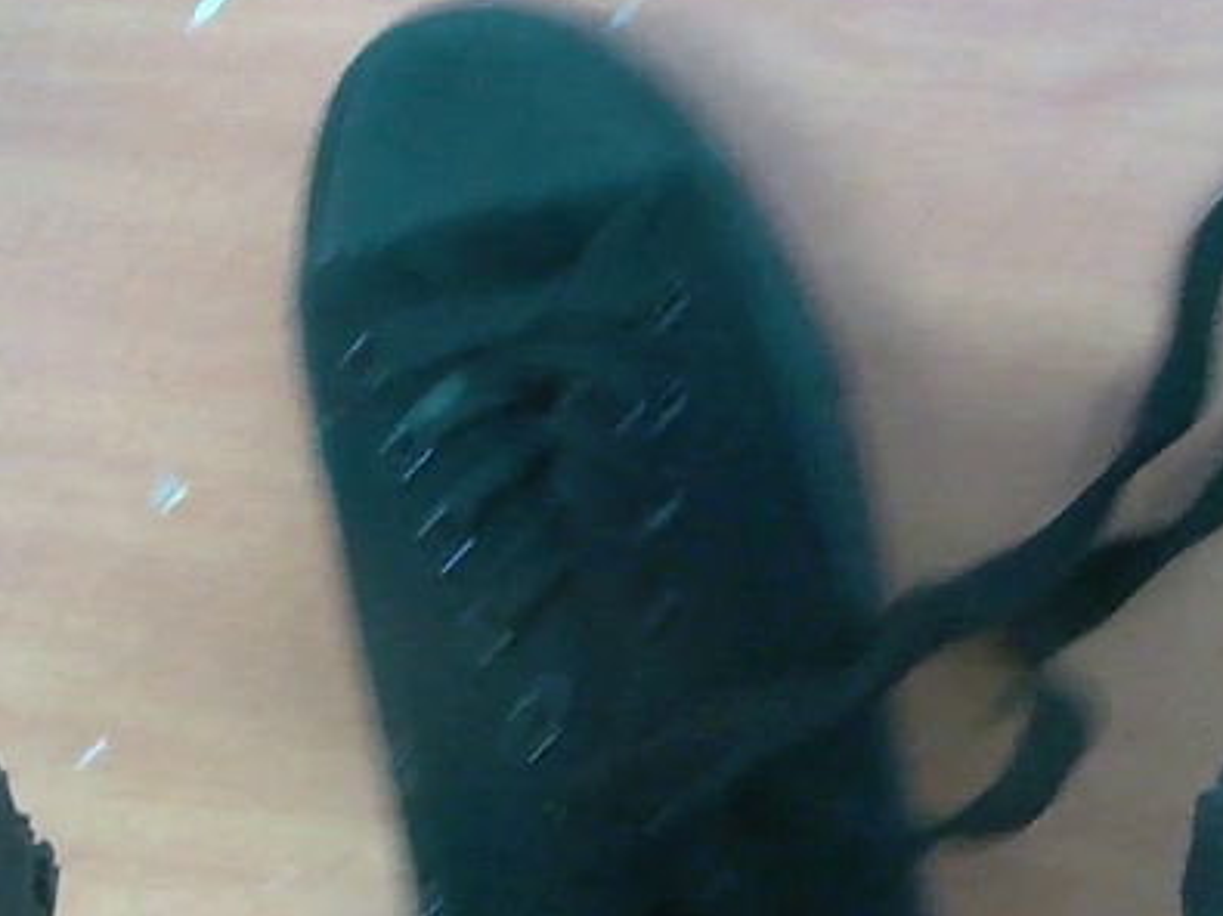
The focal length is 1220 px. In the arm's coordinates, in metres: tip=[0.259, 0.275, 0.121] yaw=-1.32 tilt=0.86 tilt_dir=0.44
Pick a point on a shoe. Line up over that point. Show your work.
Shoe: pixel (586, 447)
Where the gripper would land: (716, 853)
Error right in the picture ≈ -0.018 m
Error up in the picture ≈ 0.056 m
Picture right, in the arm's axes = (cos(yaw), sin(yaw)) = (cos(-1.32), sin(-1.32)) = (0.248, -0.969)
Picture up, in the arm's axes = (-sin(yaw), cos(yaw)) = (0.969, 0.248)
Move = error right * picture right + error up * picture up = -0.018 * (0.248, -0.969) + 0.056 * (0.969, 0.248) = (0.050, 0.031) m
Goal = tip + move = (0.259, 0.275) + (0.050, 0.031) = (0.309, 0.306) m
Length of the move = sqrt(0.050^2 + 0.031^2) = 0.059 m
Lined up before the move (within 0.02 m)? 0.059 >= 0.02, so no
